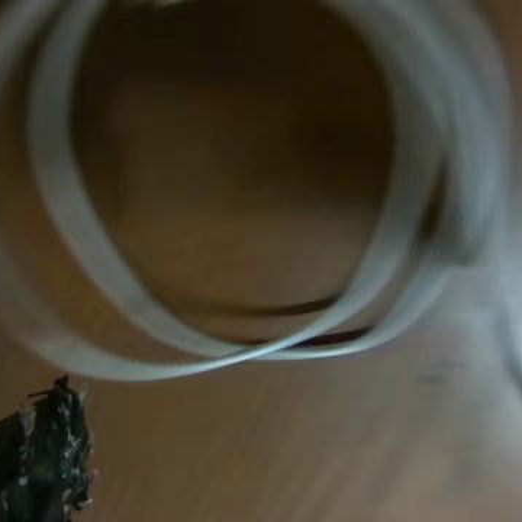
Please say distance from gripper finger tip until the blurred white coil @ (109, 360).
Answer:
Approx. 3.5 in
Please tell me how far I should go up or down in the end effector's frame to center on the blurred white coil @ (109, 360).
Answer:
Down: 0.9 in
